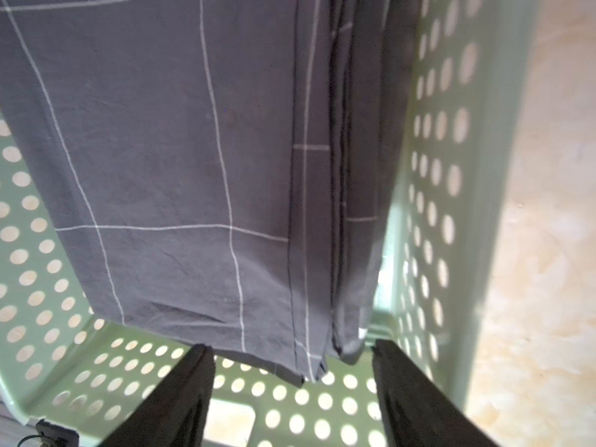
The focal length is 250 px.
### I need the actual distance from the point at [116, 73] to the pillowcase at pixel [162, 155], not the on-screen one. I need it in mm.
Around 38 millimeters

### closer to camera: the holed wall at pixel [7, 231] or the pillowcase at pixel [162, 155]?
The pillowcase

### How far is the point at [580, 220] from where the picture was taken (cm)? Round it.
Around 13 centimeters

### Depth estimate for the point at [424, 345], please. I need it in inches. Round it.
Around 5 inches

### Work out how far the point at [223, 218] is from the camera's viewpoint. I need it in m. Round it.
Around 0.13 meters

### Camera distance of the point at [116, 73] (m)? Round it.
Around 0.11 meters

